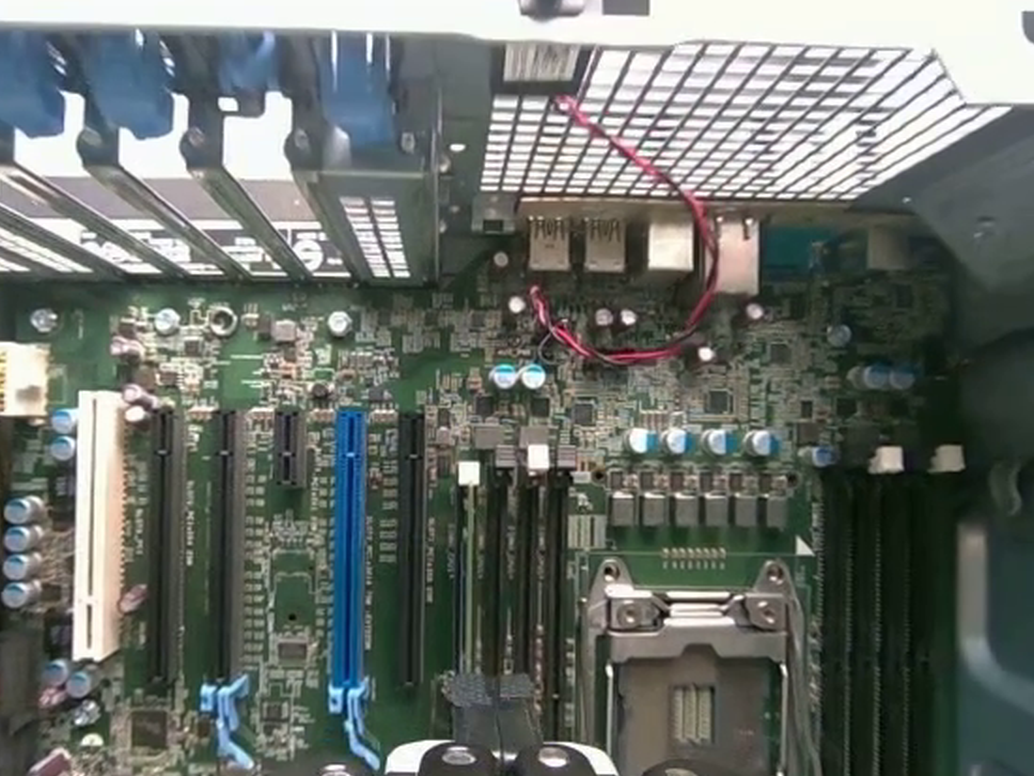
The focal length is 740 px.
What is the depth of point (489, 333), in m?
0.254
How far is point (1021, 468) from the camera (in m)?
0.228
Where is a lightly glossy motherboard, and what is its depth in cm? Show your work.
Pixel: (335, 500)
Opposite edges: (18, 577), (820, 515)
Span in the image = sqrt((820 - 18)^2 + (577 - 515)^2) = 804 px
Actual span ≈ 27.1 cm
Distance from the camera = focal length * actual span / span in the image = 740 * 27.1 / 804 = 24.9 cm
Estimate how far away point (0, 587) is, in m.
0.246
